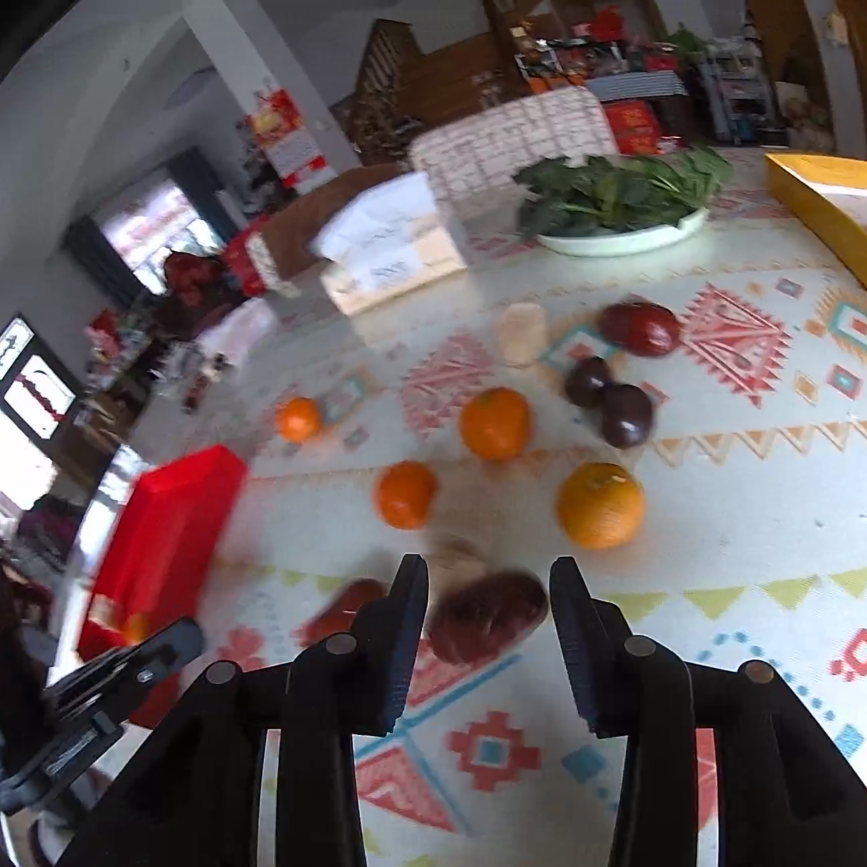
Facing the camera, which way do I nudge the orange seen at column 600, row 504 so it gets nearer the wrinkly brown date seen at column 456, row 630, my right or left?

right

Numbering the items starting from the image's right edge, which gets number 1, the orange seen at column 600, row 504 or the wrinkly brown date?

the orange

